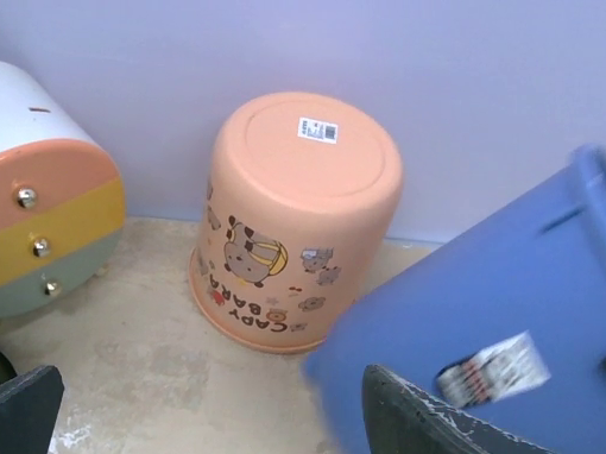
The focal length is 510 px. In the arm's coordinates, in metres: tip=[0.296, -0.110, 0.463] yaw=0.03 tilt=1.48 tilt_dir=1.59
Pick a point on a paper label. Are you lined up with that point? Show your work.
Paper label: pixel (503, 371)
Going straight down, the gripper lands: below the picture
Gap right in the picture ≈ 0.189 m
Gap up in the picture ≈ 0.077 m
Picture right, in the arm's axes = (cos(yaw), sin(yaw)) = (cos(0.03), sin(0.03)) = (1.000, 0.030)
Picture up, in the arm's axes = (-sin(yaw), cos(yaw)) = (-0.030, 1.000)
Move = gap right × picture right + gap up × picture up = 0.189 × (1.000, 0.030) + 0.077 × (-0.030, 1.000) = (0.187, 0.083) m
Goal = tip + move = (0.296, -0.110) + (0.187, 0.083) = (0.483, -0.027) m
Length of the move = √(0.187² + 0.083²) = 0.205 m
Lined up (within 0.02 m)? 0.205 ≥ 0.02, so no
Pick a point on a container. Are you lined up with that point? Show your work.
Container: pixel (307, 166)
Going straight down, the gripper lands: below the picture
Gap right in the picture ≈ 0.106 m
Gap up in the picture ≈ 0.340 m
Picture right, in the arm's axes = (cos(yaw), sin(yaw)) = (cos(0.03), sin(0.03)) = (1.000, 0.030)
Picture up, in the arm's axes = (-sin(yaw), cos(yaw)) = (-0.030, 1.000)
Move = gap right × picture right + gap up × picture up = 0.106 × (1.000, 0.030) + 0.340 × (-0.030, 1.000) = (0.096, 0.343) m
Goal = tip + move = (0.296, -0.110) + (0.096, 0.343) = (0.392, 0.233) m
Length of the move = √(0.096² + 0.343²) = 0.356 m
Lined up (within 0.02 m)? 0.356 ≥ 0.02, so no
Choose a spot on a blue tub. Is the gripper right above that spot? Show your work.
Blue tub: pixel (569, 270)
Going straight down, the gripper lands: below the picture
Gap right in the picture ≈ 0.205 m
Gap up in the picture ≈ 0.110 m
Picture right, in the arm's axes = (cos(yaw), sin(yaw)) = (cos(0.03), sin(0.03)) = (1.000, 0.030)
Picture up, in the arm's axes = (-sin(yaw), cos(yaw)) = (-0.030, 1.000)
Move = gap right × picture right + gap up × picture up = 0.205 × (1.000, 0.030) + 0.110 × (-0.030, 1.000) = (0.202, 0.116) m
Goal = tip + move = (0.296, -0.110) + (0.202, 0.116) = (0.498, 0.006) m
Length of the move = √(0.202² + 0.116²) = 0.233 m
Lined up (within 0.02 m)? 0.233 ≥ 0.02, so no
